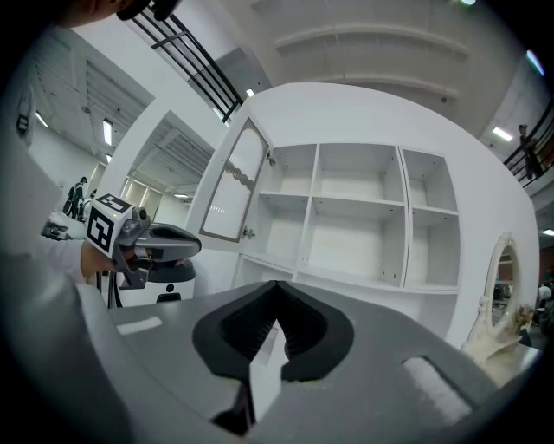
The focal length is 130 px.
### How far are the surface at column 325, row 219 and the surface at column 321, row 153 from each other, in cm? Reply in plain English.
The real-world distance between the surface at column 325, row 219 and the surface at column 321, row 153 is approximately 38.3 cm.

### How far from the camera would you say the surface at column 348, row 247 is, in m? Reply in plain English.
From where the picture was taken, the surface at column 348, row 247 is about 0.643 m away.

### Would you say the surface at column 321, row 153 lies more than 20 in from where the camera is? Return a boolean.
true

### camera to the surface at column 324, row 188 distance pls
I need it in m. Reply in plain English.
The surface at column 324, row 188 sits 0.792 m from the camera.

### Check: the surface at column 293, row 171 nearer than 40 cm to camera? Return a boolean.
false

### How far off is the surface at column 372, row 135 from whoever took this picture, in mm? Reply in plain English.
The depth of the surface at column 372, row 135 is 755 mm.

